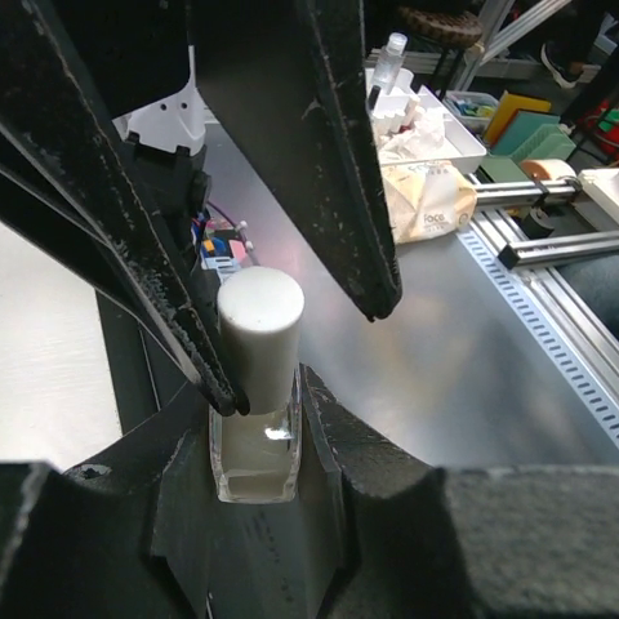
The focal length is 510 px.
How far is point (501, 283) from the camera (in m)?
0.674
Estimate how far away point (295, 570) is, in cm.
39.9
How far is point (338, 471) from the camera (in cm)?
7.7
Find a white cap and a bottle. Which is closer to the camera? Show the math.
White cap: at (258, 299), depth ≈ 8.8 cm
Bottle: at (253, 448), depth ≈ 11.1 cm
Depths: 8.8 < 11.1
Closer: white cap
